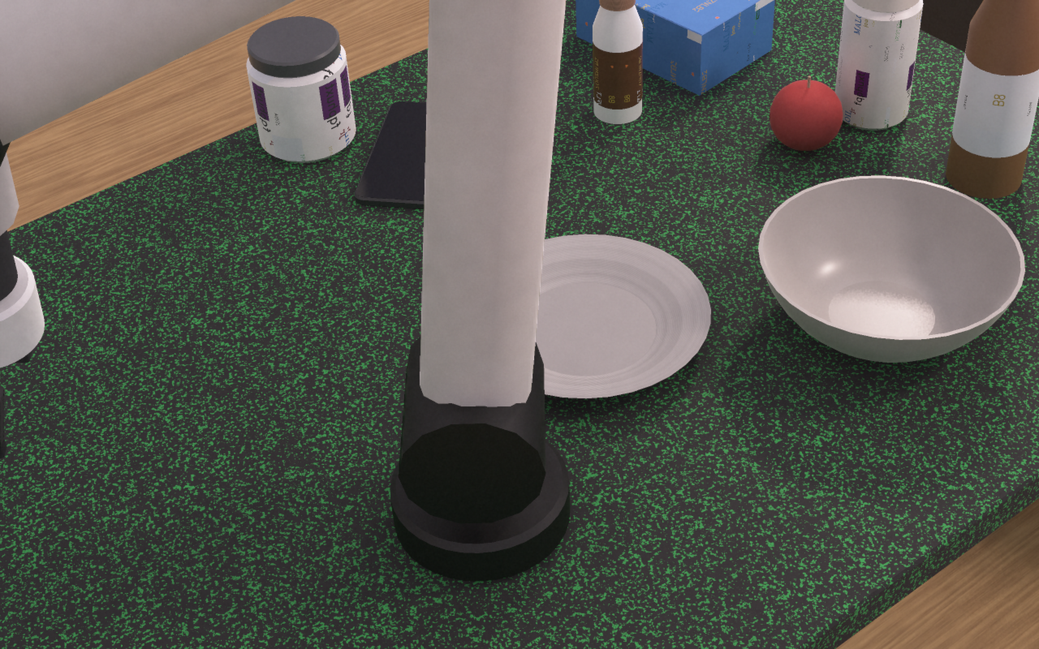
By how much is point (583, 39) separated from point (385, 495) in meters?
0.584

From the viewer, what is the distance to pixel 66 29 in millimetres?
760

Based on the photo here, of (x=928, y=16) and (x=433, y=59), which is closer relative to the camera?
(x=433, y=59)

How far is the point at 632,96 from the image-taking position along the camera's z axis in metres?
1.363

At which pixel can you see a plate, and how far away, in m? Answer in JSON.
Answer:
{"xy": [615, 315], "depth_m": 1.183}

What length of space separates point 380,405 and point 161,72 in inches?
64.94

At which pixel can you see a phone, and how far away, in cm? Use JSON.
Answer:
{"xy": [397, 160], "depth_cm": 133.8}

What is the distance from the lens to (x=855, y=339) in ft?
3.535

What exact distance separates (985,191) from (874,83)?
13.0 centimetres

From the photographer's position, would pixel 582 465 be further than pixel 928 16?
No

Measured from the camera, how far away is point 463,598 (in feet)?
3.265

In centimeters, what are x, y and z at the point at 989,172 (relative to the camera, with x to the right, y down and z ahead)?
(37.1, -12.0, 125.9)

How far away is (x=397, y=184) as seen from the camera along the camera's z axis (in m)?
1.312

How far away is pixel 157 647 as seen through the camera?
38.46 inches

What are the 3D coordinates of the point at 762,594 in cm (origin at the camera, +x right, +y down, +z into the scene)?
(15.0, 16.7, 98.7)

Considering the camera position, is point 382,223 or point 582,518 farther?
point 382,223

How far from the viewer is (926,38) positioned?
145.9 cm

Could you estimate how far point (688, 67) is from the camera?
4.580 ft

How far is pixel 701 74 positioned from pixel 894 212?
0.260 metres
